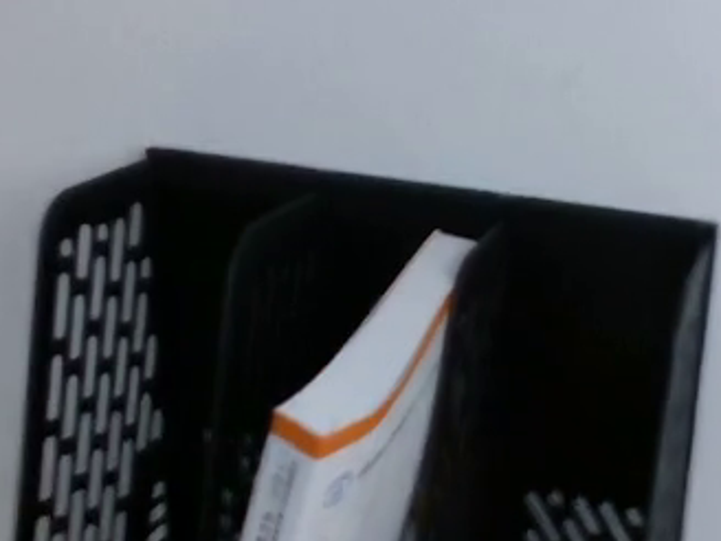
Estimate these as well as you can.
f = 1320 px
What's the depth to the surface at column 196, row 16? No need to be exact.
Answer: ~59 cm
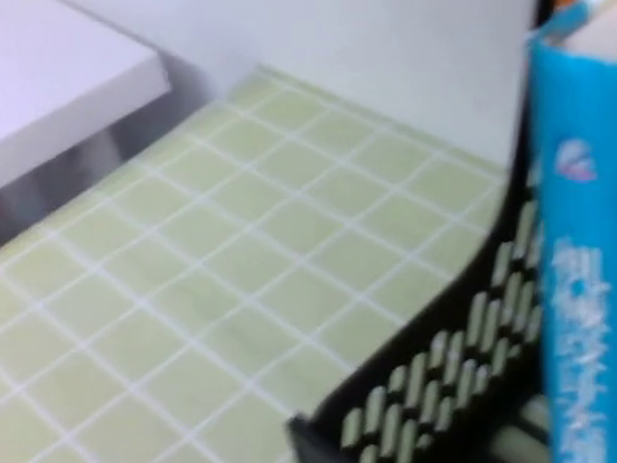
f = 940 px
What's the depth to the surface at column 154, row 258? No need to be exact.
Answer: ~57 cm
